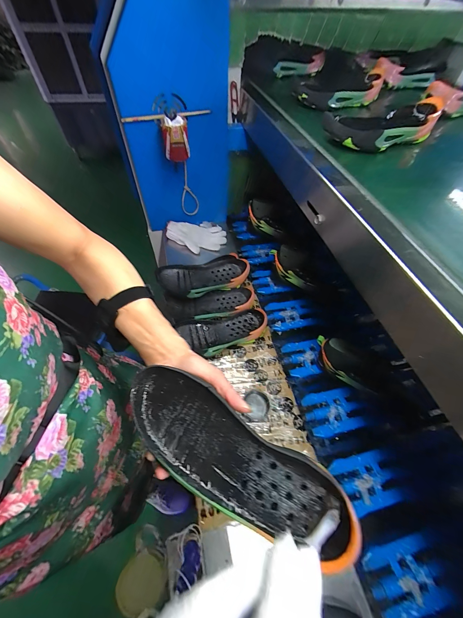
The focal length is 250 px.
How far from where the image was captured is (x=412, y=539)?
46.0 centimetres

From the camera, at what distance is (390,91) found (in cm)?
71.7

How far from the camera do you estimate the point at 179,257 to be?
2.925ft

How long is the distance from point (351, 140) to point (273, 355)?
463 mm

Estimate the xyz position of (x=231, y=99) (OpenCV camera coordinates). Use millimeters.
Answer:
(1, -586, 705)

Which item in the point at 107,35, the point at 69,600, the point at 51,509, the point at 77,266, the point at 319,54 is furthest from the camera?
the point at 69,600

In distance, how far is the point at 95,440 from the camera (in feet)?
1.05

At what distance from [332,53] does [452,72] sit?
43.0 centimetres

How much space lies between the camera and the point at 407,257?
11.55 inches

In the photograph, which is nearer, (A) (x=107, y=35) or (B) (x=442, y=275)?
(B) (x=442, y=275)

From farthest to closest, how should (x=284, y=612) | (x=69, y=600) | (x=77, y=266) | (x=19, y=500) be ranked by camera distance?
1. (x=69, y=600)
2. (x=77, y=266)
3. (x=19, y=500)
4. (x=284, y=612)

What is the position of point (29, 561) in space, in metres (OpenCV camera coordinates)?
(-0.234, 0.292, 0.292)

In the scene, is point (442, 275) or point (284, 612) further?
point (442, 275)

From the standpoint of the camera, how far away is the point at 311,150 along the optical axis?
0.47 m

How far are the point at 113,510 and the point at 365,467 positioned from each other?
20.30 inches

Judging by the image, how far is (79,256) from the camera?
1.139 ft

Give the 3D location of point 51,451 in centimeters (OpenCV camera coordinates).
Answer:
(-18.9, 14.9, 26.5)

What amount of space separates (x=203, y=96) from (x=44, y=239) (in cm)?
75.7

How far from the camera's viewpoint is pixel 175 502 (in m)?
0.97

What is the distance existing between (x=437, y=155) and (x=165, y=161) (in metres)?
0.67

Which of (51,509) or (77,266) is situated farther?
(77,266)

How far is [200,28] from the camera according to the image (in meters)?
0.63

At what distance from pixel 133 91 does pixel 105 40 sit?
1.294 ft
